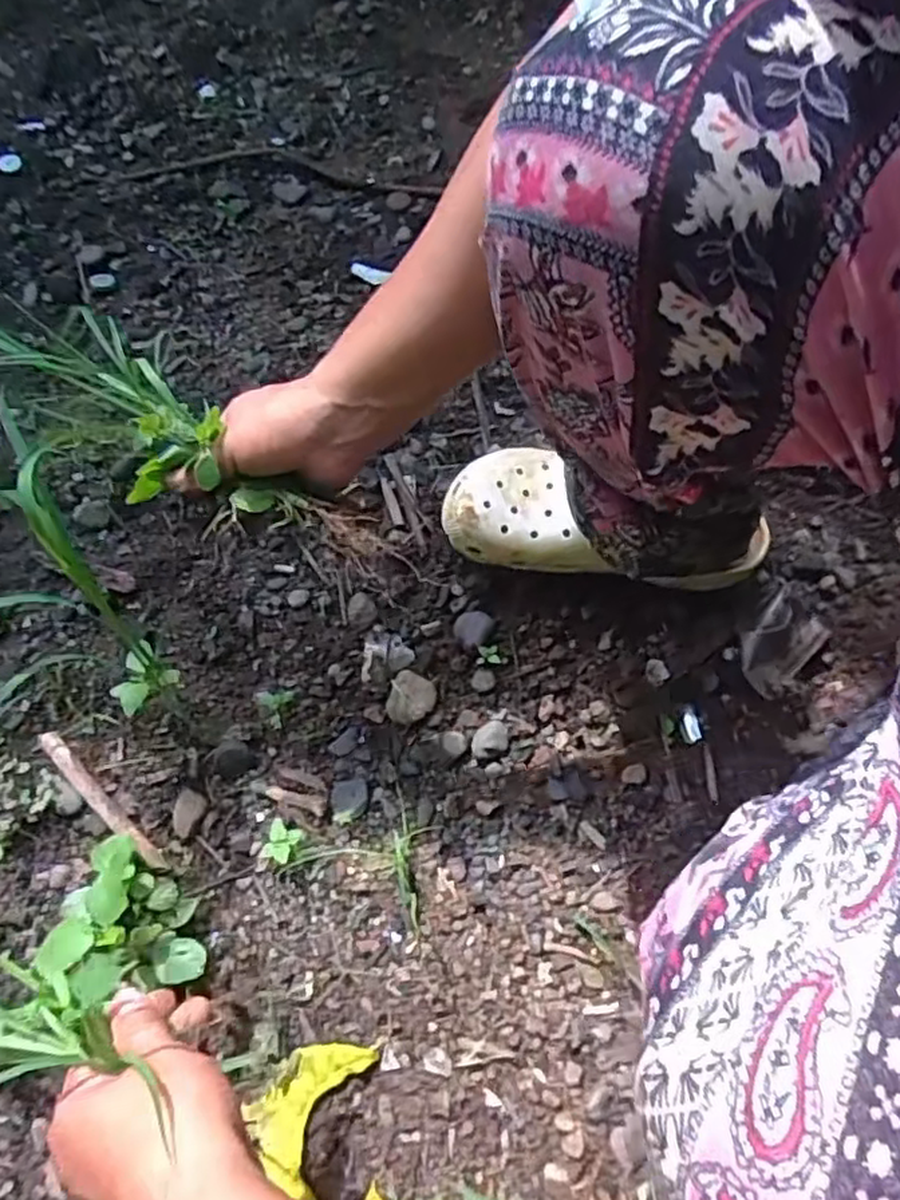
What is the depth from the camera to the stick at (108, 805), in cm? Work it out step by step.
Edges: (41, 734), (161, 870)
Actual size across the line of sight ≈ 14.2 cm
Apparent size = √((161 − 41)² + (870 − 734)²) = 181 px
Focal length ≈ 750 px
Distance from the camera = focal length × actual size ÷ apparent size = 750 × 14.2 ÷ 181 = 58.8 cm
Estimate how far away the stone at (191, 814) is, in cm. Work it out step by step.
Edges: (199, 792), (178, 838)
Actual size across the line of sight ≈ 4.0 cm
Apparent size = √((199 − 178)² + (838 − 792)²) = 51 px
Distance from the camera = focal length × actual size ÷ apparent size = 750 × 4.0 ÷ 51 = 58.8 cm
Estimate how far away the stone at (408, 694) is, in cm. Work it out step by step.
Edges: (409, 669), (409, 726)
Actual size across the line of sight ≈ 4.7 cm
Apparent size = 726 − 669 = 57 px
Distance from the camera = focal length × actual size ÷ apparent size = 750 × 4.7 ÷ 57 = 61.8 cm
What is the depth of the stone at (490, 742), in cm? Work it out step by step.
Edges: (490, 720), (490, 759)
Actual size across the line of sight ≈ 3.1 cm
Apparent size = 759 − 720 = 39 px
Distance from the camera = focal length × actual size ÷ apparent size = 750 × 3.1 ÷ 39 = 59.6 cm
